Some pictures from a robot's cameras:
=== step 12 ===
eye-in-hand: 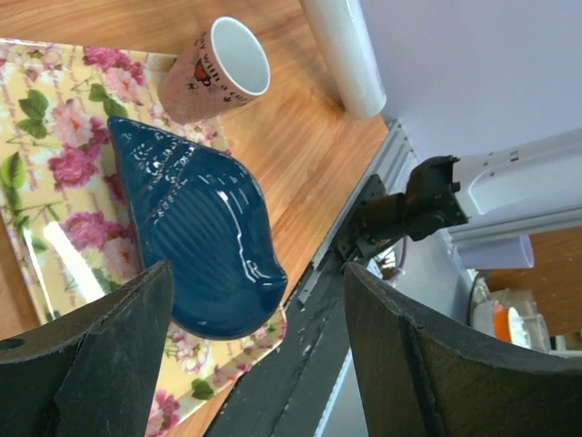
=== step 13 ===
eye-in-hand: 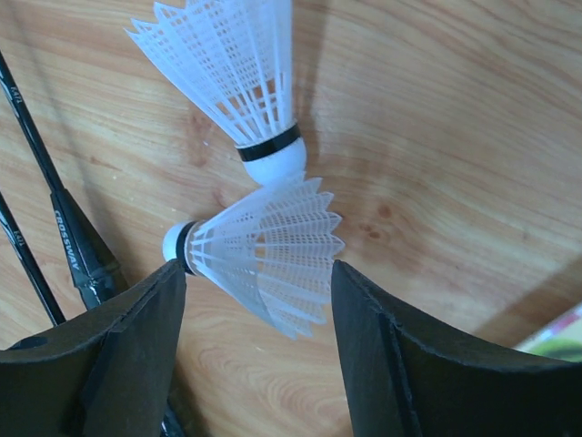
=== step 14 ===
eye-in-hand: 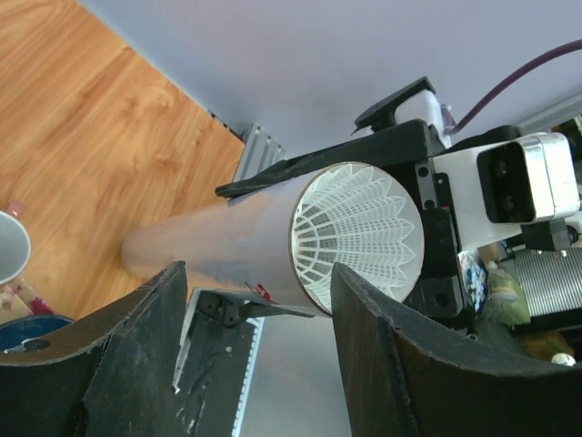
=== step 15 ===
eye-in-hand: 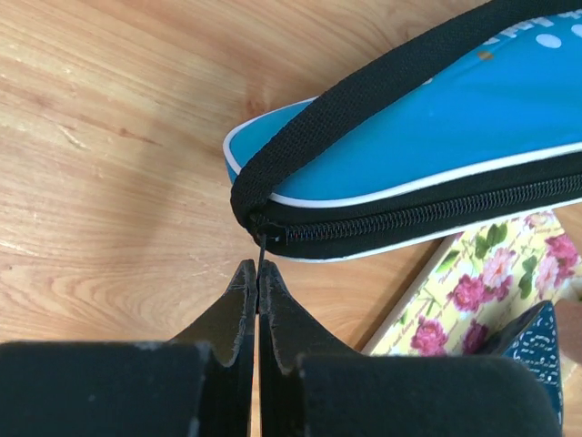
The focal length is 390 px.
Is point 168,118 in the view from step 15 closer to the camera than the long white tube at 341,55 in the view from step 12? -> yes
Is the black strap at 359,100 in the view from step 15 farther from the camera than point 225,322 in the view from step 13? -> no
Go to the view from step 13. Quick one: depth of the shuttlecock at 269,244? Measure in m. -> 0.161 metres
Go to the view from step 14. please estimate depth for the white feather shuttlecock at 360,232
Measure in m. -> 0.175 metres
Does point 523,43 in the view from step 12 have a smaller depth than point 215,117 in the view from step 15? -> no
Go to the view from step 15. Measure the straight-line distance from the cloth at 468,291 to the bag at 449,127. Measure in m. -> 0.183 metres
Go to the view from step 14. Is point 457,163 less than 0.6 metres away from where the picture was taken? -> yes
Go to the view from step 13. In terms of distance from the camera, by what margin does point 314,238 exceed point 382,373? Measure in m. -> 0.079 metres
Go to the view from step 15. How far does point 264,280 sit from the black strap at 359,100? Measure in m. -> 0.090 metres
